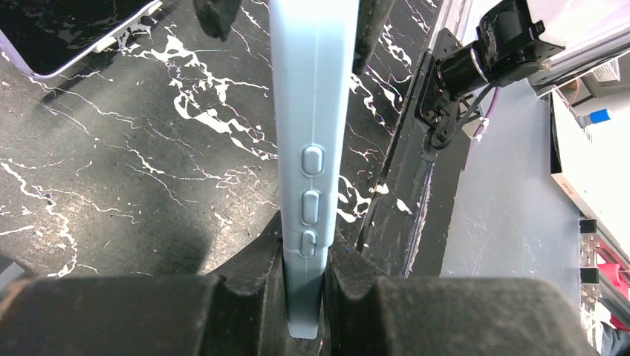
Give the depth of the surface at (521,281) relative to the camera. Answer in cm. 3.4 cm
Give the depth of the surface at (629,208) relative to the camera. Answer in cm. 81.1 cm
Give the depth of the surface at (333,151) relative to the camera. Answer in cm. 6.8 cm
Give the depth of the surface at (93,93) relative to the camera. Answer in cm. 23.0 cm
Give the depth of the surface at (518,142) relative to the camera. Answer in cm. 58.7 cm
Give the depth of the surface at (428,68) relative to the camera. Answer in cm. 47.0 cm
